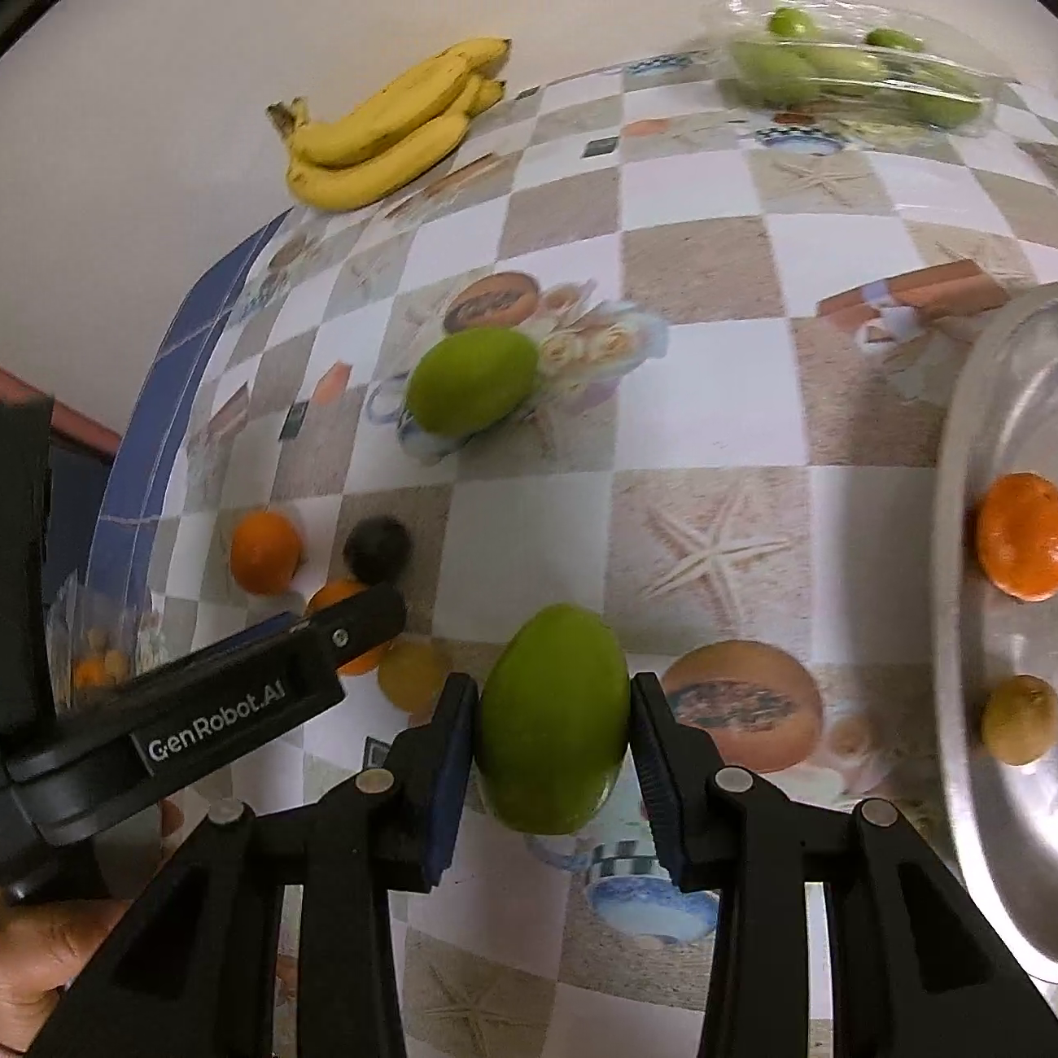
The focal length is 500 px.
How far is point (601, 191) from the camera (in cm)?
20.2
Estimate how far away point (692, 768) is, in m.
0.08
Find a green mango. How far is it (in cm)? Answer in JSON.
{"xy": [556, 699], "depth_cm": 10.1}
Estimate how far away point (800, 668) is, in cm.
12.8
